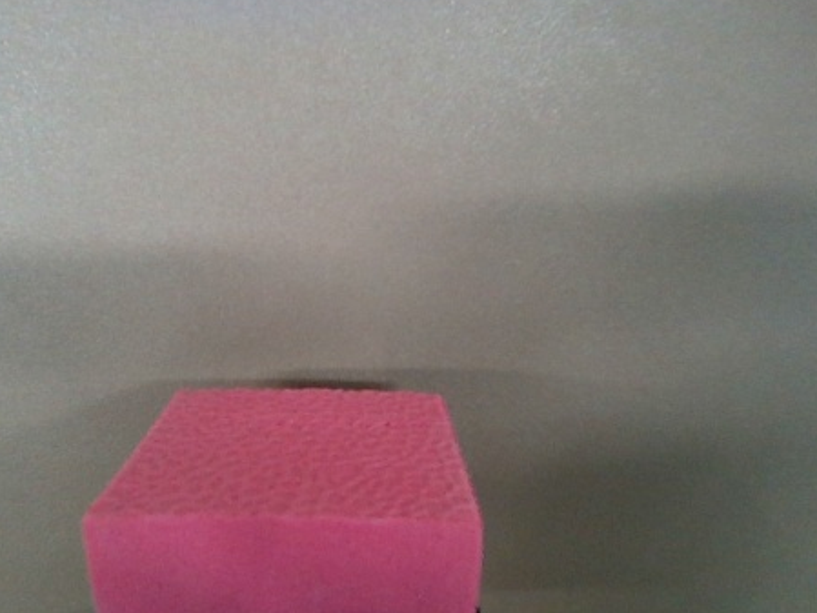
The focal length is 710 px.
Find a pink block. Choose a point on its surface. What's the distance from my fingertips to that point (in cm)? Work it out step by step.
Where the fingertips would meet: pixel (305, 599), depth: about 16.4 cm
Pink block: pixel (284, 539), depth: about 10.4 cm
Forward = object depth - fingertip depth = 10.4 - 16.4 = -6.0 cm
Right of the fingertips: about 0.1 cm
Down from the fingertips: about -3.2 cm
Total distance = sqrt(forward^2 + right^2 + down^2) = sqrt((-6.0)^2 + 0.1^2 + (-3.2)^2) = 6.8 cm
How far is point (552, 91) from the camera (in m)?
0.172
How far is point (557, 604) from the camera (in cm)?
20.8
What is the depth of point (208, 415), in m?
0.140
